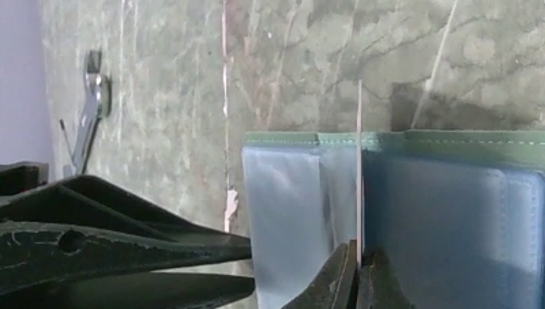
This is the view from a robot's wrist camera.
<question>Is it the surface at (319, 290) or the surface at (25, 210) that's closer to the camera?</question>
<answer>surface at (319, 290)</answer>
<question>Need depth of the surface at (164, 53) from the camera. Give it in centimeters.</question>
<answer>34.6</answer>
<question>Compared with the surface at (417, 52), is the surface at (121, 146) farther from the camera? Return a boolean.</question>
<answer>true</answer>
